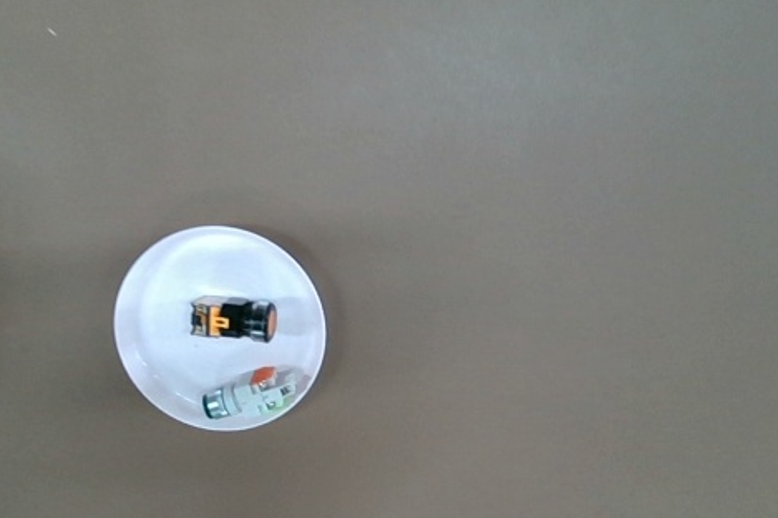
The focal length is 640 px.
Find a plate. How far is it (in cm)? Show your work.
Position in the image: (175, 367)
Endpoints: (115, 328), (325, 328)
Apparent size = 325 - 115 = 210 px
Actual size ≈ 18.4 cm
Distance from the camera = focal length × actual size / apparent size = 640 × 18.4 / 210 = 56.1 cm
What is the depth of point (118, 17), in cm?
51.1
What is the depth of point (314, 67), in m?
0.51
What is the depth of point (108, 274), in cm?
56.5
